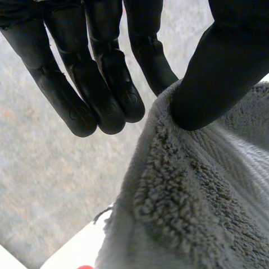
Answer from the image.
### closer one? the point at (2,103) / the point at (129,158)
point at (2,103)

### Which sits in front relative to the camera, the point at (202,14) or the point at (50,138)?
point at (50,138)

### From the camera's viewpoint, is the point at (6,139) closer in than the point at (118,167)?
Yes

### how far apart the point at (50,138) and the point at (6,139)
In centimeters, please. Just the number.
12.5

